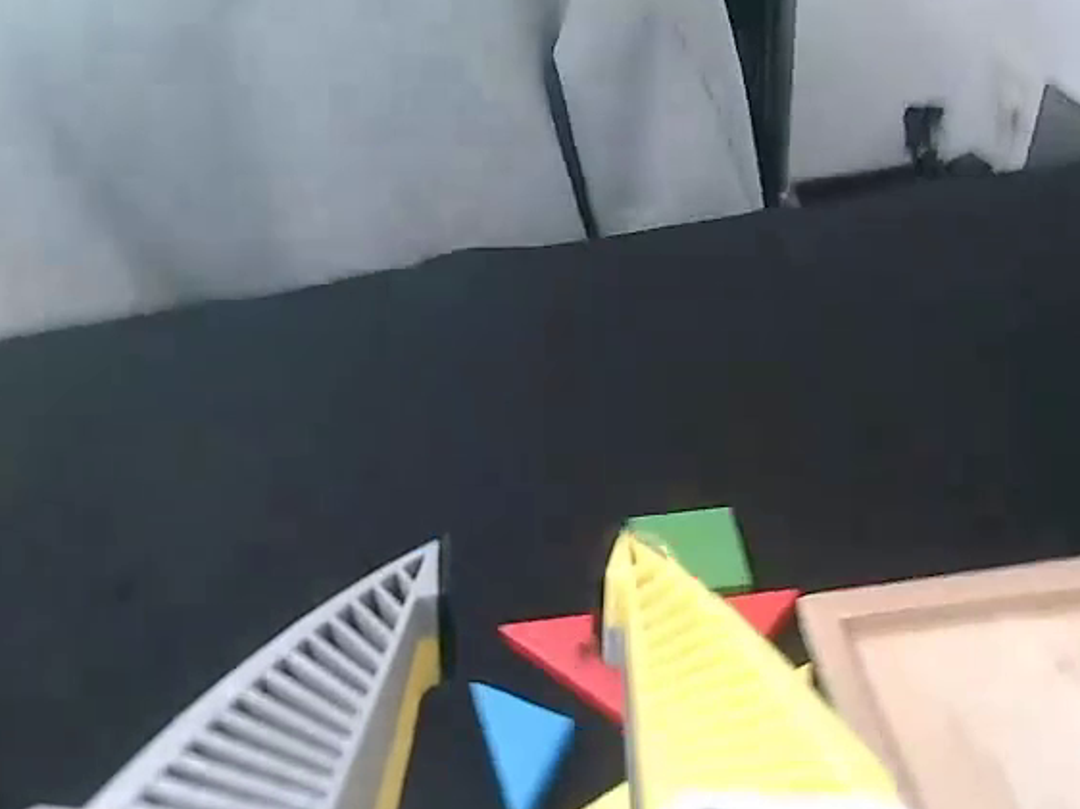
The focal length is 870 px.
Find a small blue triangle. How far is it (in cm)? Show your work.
Pixel: (515, 738)
Opposite edges: (490, 759), (571, 734)
Apparent size = sqrt((571 - 490)**2 + (759 - 734)**2) = 85 px
Physical size ~ 2.4 cm
Depth = focal length * physical size / apparent size = 870 * 2.4 / 85 = 24.6 cm
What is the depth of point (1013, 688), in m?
0.244
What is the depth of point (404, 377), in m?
0.408
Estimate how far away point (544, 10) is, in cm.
57.9
